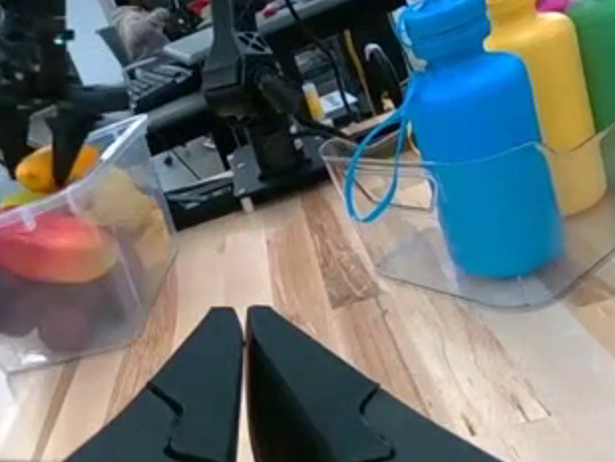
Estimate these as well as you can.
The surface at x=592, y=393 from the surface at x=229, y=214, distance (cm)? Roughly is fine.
about 48 centimetres
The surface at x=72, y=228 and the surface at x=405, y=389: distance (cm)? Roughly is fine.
about 27 centimetres
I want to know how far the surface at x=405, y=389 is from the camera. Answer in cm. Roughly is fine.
about 38 centimetres
